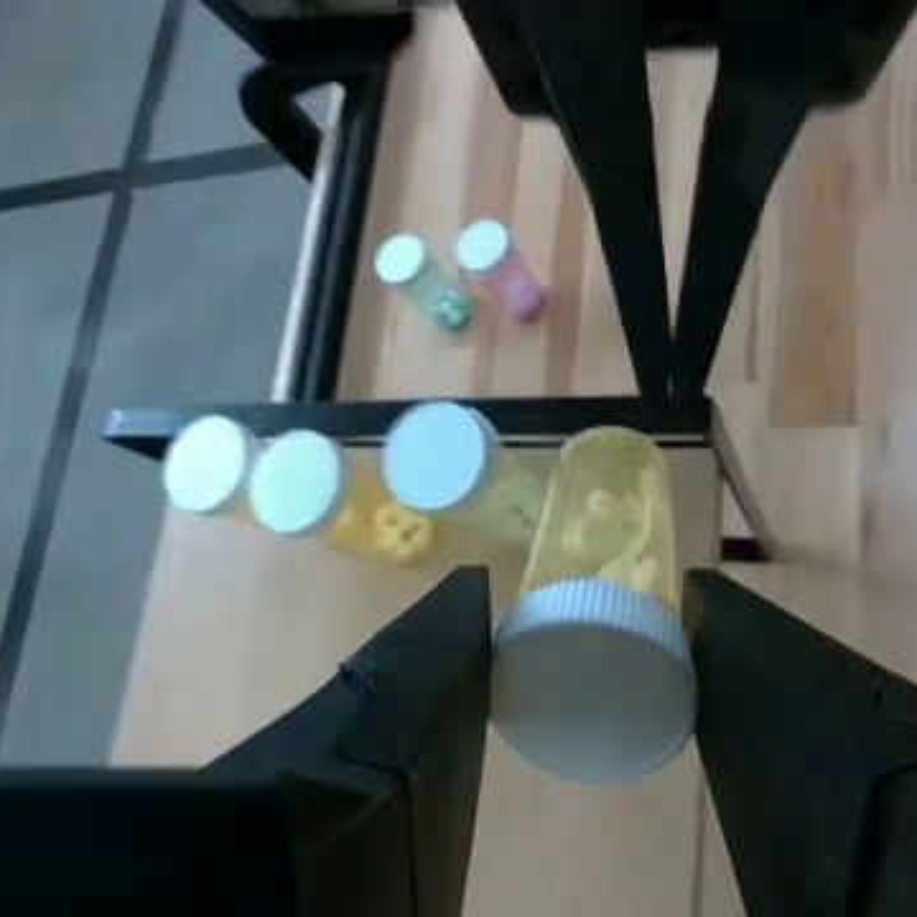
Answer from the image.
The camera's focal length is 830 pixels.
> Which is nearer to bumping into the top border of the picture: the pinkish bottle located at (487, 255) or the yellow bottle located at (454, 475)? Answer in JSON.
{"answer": "the pinkish bottle"}
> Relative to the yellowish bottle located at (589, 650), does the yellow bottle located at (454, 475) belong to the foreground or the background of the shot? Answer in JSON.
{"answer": "the background"}
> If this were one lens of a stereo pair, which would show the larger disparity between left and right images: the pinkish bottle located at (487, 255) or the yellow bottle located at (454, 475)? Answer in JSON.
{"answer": "the yellow bottle"}
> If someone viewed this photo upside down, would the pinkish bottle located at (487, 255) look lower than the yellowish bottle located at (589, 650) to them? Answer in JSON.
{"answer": "yes"}
